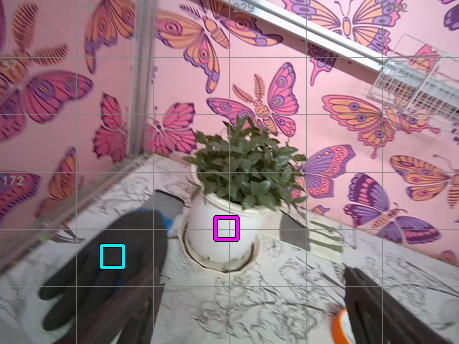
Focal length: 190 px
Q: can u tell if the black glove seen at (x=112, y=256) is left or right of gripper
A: Left
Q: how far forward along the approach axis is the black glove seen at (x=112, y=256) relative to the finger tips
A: 128 millimeters
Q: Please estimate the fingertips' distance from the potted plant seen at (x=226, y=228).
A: 208 millimeters
